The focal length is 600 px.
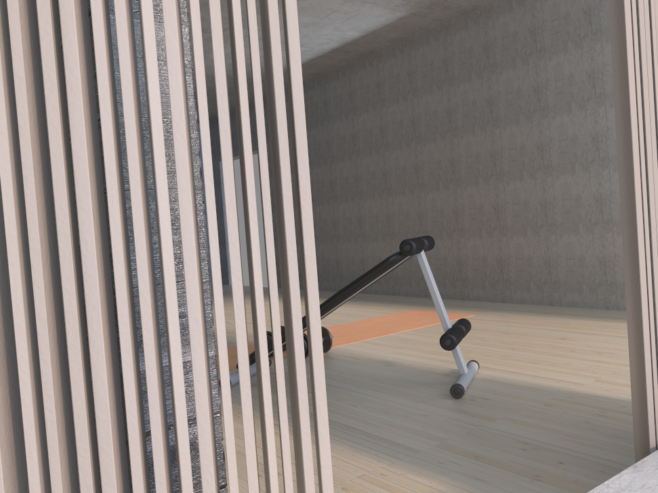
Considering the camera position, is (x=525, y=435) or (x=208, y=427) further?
(x=525, y=435)

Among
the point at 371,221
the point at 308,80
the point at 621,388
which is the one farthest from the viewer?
the point at 308,80

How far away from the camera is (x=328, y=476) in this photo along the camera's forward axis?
0.85 metres

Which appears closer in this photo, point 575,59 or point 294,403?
point 294,403

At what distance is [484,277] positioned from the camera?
19.0 ft

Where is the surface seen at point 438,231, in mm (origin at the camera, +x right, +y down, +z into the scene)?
(1136, -151, 6215)

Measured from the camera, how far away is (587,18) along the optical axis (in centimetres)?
478

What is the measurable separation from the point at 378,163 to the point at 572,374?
13.8ft

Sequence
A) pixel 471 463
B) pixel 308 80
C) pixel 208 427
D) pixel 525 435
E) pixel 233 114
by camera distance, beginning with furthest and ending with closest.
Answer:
1. pixel 233 114
2. pixel 308 80
3. pixel 525 435
4. pixel 471 463
5. pixel 208 427

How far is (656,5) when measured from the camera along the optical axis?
148 cm

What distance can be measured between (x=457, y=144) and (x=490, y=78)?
698mm

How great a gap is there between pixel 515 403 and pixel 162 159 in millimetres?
2308

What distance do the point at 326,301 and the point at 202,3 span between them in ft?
10.4

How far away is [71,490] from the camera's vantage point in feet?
2.18

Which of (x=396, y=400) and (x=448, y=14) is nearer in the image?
(x=396, y=400)

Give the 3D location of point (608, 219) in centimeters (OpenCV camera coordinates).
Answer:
(222, -22, 477)

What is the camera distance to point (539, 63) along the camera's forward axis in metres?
5.14

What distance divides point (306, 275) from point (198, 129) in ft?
32.4

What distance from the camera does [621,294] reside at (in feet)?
15.5

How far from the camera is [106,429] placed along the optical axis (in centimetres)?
66

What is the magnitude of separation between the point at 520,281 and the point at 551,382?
105 inches

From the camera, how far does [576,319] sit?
4.53m

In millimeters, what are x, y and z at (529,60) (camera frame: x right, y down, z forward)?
(1745, -1618, 5222)
